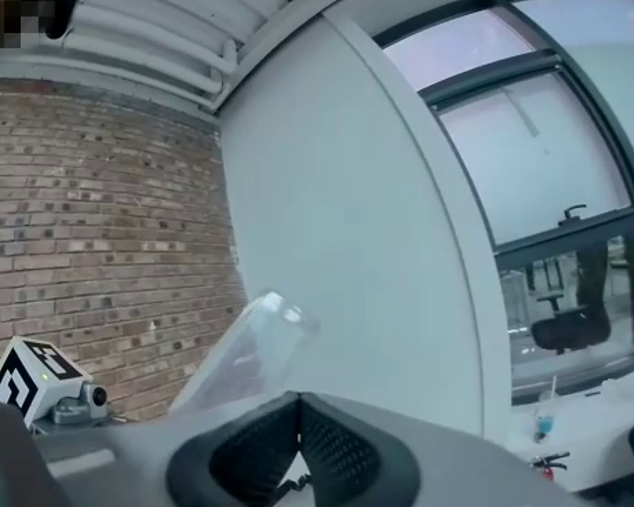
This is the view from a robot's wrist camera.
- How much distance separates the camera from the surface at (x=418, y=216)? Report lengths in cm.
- 68.1 cm
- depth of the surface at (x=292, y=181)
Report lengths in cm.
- 99.4 cm
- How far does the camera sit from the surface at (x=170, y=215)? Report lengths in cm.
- 92.6 cm
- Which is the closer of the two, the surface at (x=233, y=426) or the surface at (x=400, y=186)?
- the surface at (x=233, y=426)
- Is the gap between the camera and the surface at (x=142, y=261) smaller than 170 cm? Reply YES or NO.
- YES
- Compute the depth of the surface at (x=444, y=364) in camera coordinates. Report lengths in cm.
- 57.7 cm
